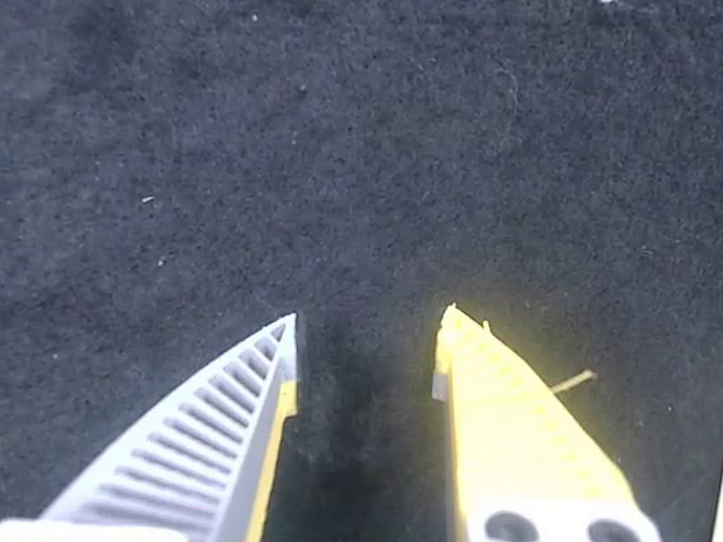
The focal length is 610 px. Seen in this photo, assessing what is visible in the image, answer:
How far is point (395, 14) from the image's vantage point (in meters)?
0.15

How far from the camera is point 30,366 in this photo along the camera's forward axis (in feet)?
0.45

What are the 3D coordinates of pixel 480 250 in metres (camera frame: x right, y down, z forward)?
(0.032, -0.006, 0.160)

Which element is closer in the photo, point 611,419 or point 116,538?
point 116,538

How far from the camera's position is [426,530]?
158 mm

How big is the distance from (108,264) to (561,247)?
0.12 meters

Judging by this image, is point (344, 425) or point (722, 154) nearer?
point (344, 425)

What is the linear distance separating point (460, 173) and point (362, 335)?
0.05 meters

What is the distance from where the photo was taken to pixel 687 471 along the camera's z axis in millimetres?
174

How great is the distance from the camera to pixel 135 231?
142 millimetres

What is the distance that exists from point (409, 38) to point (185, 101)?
5.8 cm

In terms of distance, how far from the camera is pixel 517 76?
0.530 ft

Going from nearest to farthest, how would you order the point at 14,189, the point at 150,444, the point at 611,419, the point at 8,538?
the point at 8,538 → the point at 150,444 → the point at 14,189 → the point at 611,419

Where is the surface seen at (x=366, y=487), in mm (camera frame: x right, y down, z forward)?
(1, 54, 154)

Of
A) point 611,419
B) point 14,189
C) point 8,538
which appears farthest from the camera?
point 611,419

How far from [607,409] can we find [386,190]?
87mm

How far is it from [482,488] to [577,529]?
1.3cm

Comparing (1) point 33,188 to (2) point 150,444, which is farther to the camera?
(1) point 33,188

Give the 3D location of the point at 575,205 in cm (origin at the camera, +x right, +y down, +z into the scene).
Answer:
(5.9, -1.8, 16.6)

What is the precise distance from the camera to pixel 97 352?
5.51 inches

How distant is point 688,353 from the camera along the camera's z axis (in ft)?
0.57

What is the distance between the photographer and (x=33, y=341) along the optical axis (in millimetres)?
137

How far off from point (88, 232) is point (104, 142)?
21 millimetres
